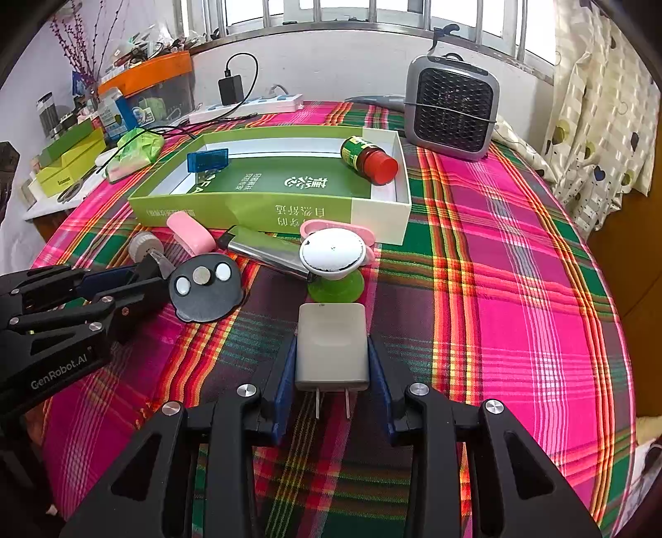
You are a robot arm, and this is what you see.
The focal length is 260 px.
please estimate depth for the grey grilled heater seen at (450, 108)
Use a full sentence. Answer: In this image, the depth of the grey grilled heater seen at (450, 108) is roughly 0.226 meters.
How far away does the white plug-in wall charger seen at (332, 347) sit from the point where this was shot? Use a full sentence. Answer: The depth at the white plug-in wall charger seen at (332, 347) is 0.109 meters.
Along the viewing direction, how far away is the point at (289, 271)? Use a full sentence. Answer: The point at (289, 271) has a depth from the camera of 0.150 meters.
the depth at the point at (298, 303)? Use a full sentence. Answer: Along the camera's viewing axis, the point at (298, 303) is 0.146 meters out.
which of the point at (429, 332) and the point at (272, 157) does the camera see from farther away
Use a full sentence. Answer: Of the point at (429, 332) and the point at (272, 157), the more remote from the camera is the point at (272, 157).
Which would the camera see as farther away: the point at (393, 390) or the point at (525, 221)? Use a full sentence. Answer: Depth comparison of the point at (393, 390) and the point at (525, 221): the farther is the point at (525, 221).
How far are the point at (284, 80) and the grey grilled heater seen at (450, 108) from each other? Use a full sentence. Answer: Measured point to point, the point at (284, 80) and the grey grilled heater seen at (450, 108) are 0.527 meters apart.
